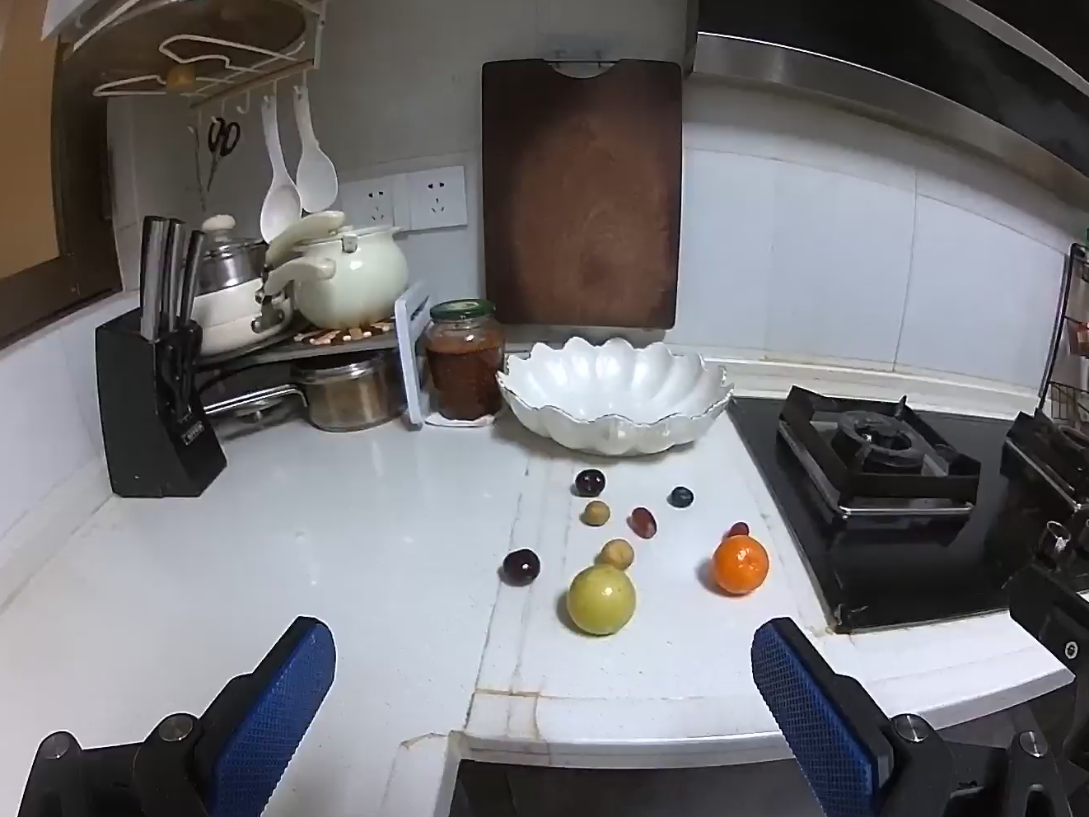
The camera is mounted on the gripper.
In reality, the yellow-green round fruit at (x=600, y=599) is 4.6cm wide.
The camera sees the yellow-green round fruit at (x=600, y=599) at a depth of 32.4cm.
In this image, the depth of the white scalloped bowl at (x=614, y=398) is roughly 67.6cm.
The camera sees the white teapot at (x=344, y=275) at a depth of 54.8cm.
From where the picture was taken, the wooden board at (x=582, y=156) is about 56.7cm away.
